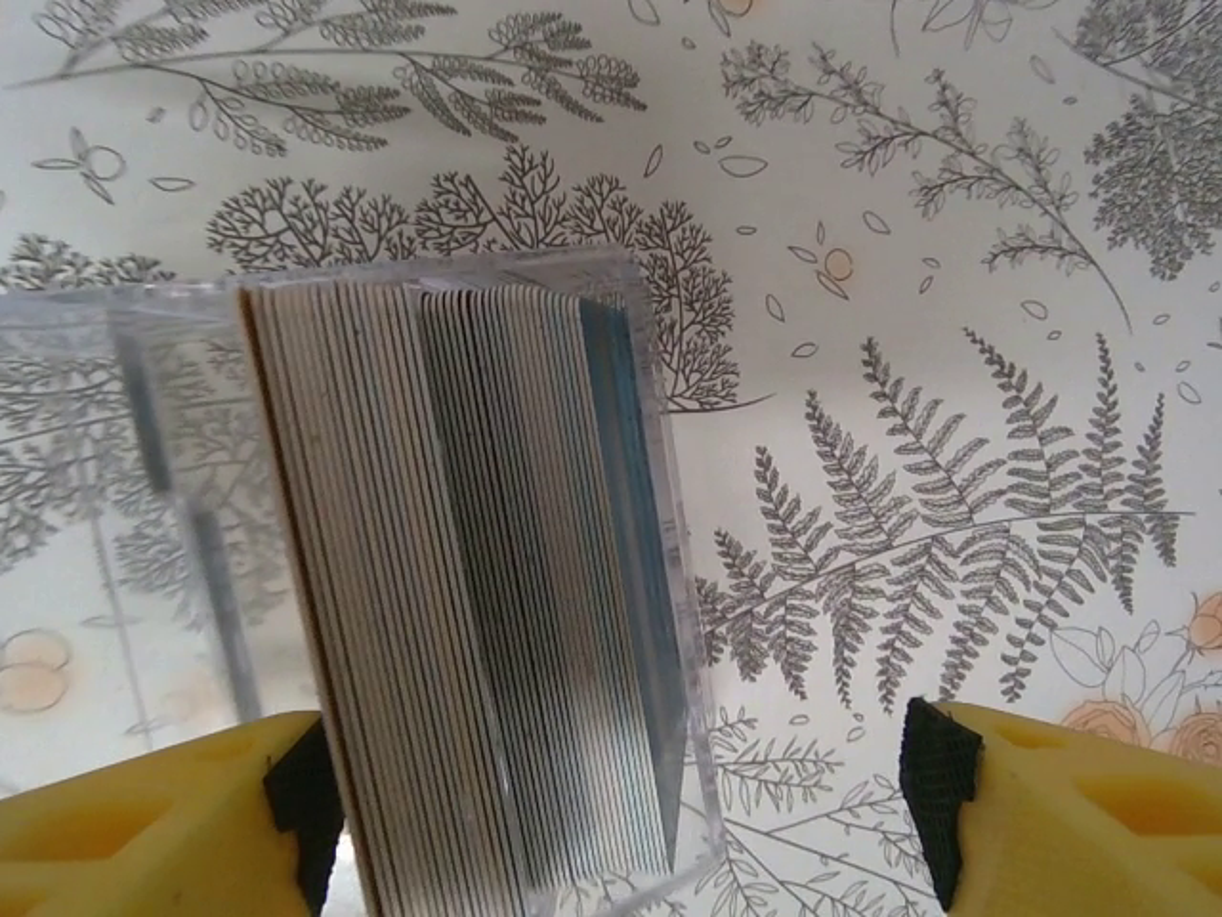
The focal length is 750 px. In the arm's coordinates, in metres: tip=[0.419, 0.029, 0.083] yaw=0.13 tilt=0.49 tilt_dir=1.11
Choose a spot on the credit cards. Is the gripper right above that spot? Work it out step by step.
Credit cards: at (459, 574)
Spot straight below the gripper: (608, 718)
Error right in the picture: about -0.020 m
Error up in the picture: about 0.023 m
Picture right, in the arm's axes = (cos(yaw), sin(yaw)) = (cos(0.13), sin(0.13)) = (0.992, 0.130)
Picture up, in the arm's axes = (-sin(yaw), cos(yaw)) = (-0.130, 0.992)
Move = error right * picture right + error up * picture up = -0.020 * (0.992, 0.130) + 0.023 * (-0.130, 0.992) = (-0.023, 0.020) m
New position = tip + move = (0.419, 0.029) + (-0.023, 0.020) = (0.396, 0.049) m
Distance to move = sqrt((-0.023)^2 + 0.020^2) = 0.030 m
Lined up (within 0.02 m)? 0.030 >= 0.02, so no
